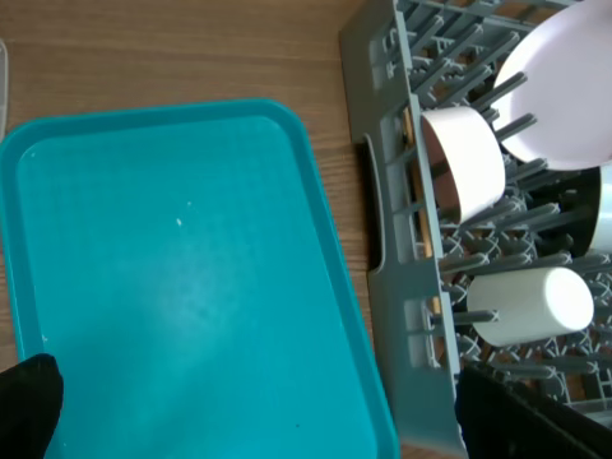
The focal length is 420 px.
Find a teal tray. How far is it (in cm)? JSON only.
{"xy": [185, 300], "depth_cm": 38.6}
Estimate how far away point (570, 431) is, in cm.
6.3
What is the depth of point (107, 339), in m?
0.36
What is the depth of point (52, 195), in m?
0.38
